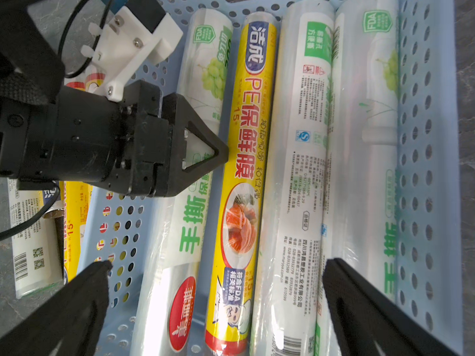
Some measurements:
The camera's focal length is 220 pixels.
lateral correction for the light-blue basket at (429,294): right
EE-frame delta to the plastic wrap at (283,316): 5.0 cm to the right, 8.6 cm down, 3.4 cm forward
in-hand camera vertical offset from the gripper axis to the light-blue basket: 3.1 cm down
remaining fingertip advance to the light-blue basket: 1.5 cm
